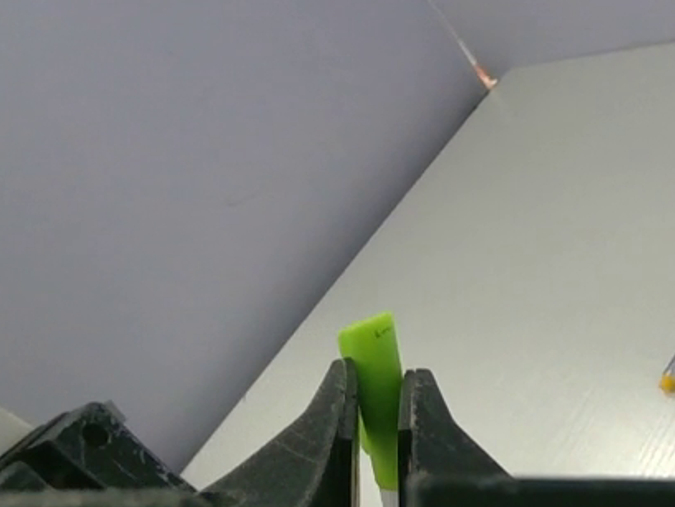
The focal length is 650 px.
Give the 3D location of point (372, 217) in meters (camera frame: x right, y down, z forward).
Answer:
(0.049, -0.048, 0.886)

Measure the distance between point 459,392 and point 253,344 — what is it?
356mm

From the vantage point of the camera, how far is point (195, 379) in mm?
791

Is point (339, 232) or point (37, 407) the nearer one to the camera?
point (37, 407)

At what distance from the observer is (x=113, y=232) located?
731 mm

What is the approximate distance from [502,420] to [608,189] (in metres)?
0.245

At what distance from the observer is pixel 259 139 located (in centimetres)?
80.0

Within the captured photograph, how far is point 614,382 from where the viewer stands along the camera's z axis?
43.2 cm

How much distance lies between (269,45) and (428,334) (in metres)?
0.403

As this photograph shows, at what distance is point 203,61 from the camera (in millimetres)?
760

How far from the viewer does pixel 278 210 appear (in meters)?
0.819

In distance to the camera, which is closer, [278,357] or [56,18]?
[56,18]

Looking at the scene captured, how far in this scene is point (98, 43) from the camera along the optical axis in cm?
70.8

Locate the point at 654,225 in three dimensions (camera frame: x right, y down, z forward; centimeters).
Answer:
(25.9, -2.4, 50.6)

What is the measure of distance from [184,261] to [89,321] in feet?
0.388

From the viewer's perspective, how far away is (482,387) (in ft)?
1.691

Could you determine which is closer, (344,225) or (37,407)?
(37,407)

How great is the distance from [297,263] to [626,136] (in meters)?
0.421

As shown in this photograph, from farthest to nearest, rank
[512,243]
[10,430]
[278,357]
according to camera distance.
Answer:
[278,357] > [512,243] > [10,430]

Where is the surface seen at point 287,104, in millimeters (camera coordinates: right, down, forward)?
(-57, -178, 811)

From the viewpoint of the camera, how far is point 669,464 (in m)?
0.364

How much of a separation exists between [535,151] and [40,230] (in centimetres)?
52.4

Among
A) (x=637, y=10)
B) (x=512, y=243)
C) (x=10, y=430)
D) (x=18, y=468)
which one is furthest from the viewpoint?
(x=637, y=10)
